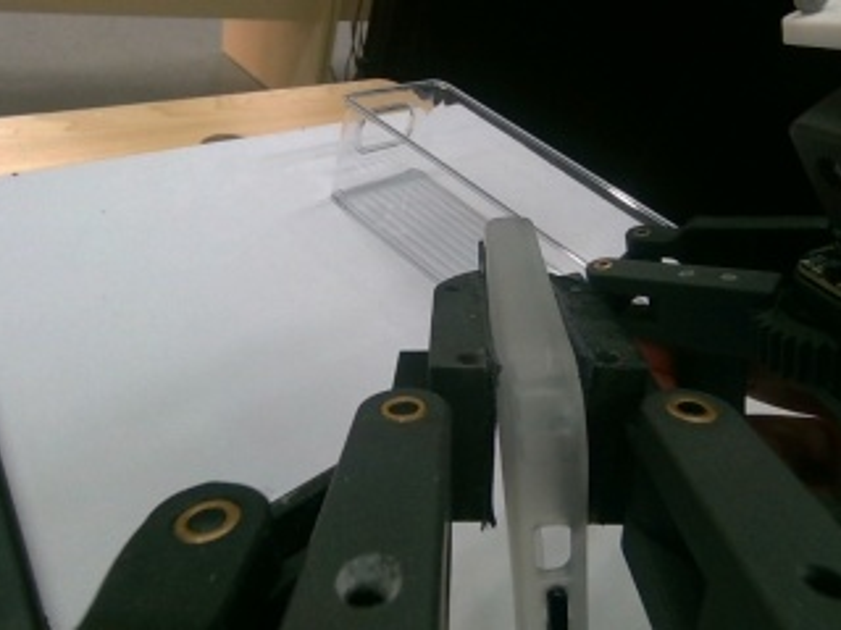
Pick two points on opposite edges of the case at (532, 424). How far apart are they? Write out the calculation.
Actual size ≈ 1.2 cm
Edges: (497, 427), (584, 420)
Size in pixels = √((584 − 497)² + (427 − 420)²) = 87 px
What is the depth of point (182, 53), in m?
1.974
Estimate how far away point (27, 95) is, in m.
1.565
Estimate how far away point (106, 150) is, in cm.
39.9
